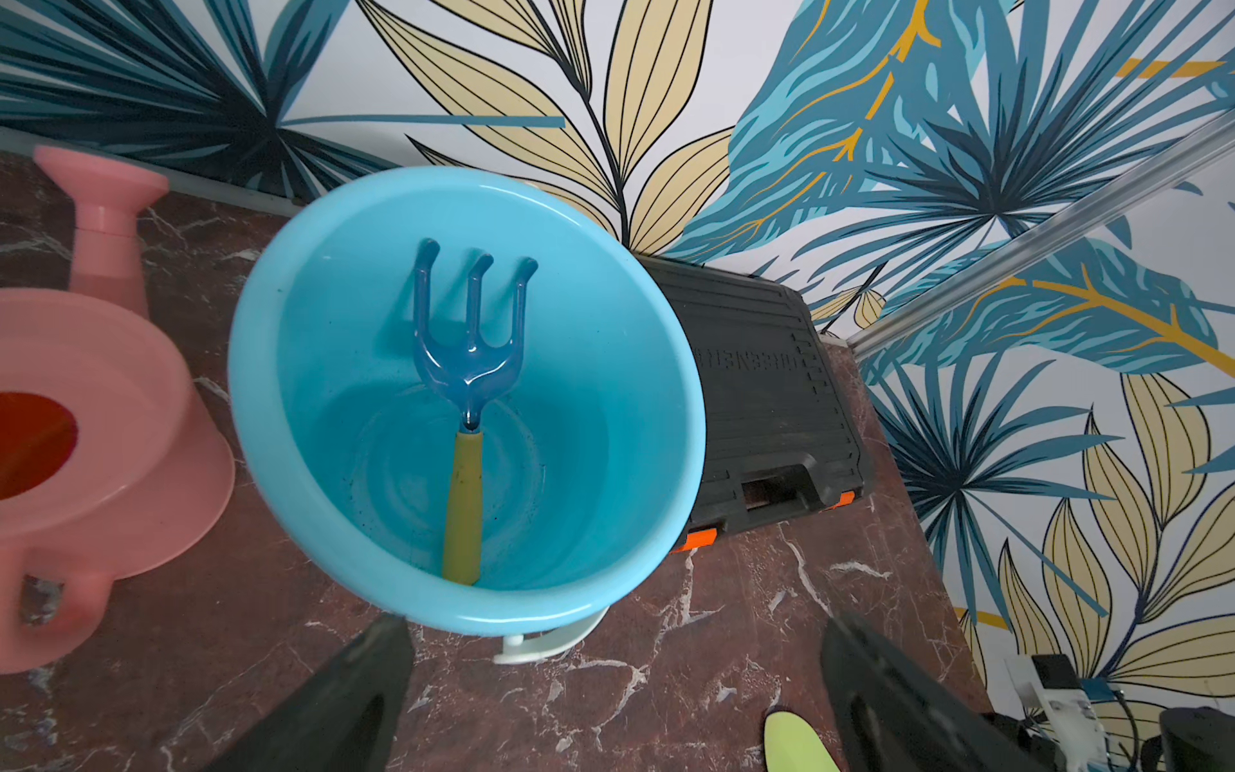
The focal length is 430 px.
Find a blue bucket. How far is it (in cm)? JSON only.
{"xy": [602, 374], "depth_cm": 31.3}
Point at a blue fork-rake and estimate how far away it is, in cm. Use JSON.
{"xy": [470, 347], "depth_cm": 27.7}
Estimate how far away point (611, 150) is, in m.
0.400
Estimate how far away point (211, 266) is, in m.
0.316
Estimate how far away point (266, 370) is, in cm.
14.9
